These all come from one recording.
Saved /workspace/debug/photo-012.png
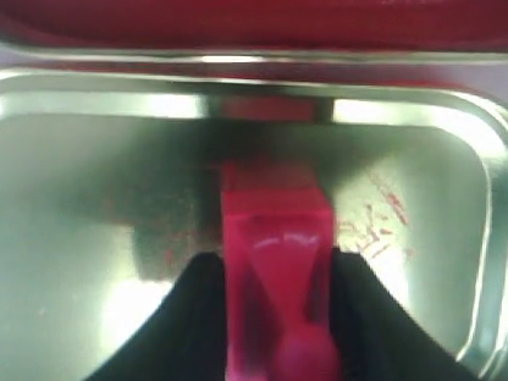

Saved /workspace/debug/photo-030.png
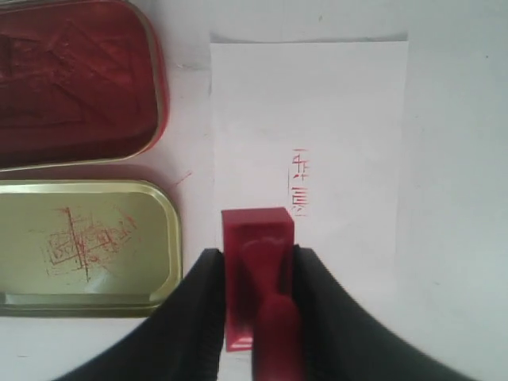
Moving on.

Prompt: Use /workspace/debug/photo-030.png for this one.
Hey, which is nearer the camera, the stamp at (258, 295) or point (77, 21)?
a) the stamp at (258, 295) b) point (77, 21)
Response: a

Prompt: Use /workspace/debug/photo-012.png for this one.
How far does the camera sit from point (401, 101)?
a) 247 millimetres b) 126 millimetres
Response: b

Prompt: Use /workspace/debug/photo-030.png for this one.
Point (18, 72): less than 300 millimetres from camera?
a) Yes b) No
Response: a

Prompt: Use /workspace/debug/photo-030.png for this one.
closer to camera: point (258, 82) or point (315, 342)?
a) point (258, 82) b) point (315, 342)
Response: b

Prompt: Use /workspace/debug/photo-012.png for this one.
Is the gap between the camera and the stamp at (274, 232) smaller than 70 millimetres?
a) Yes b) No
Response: b

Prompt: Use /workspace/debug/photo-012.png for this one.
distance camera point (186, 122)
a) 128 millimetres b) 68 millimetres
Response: a

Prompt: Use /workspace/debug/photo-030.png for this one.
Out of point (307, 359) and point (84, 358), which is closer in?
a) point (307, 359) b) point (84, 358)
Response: a

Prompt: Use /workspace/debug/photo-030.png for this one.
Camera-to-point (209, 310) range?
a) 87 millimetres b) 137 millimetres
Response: a

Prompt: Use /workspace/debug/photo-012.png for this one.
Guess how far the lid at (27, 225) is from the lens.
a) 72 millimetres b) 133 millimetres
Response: b

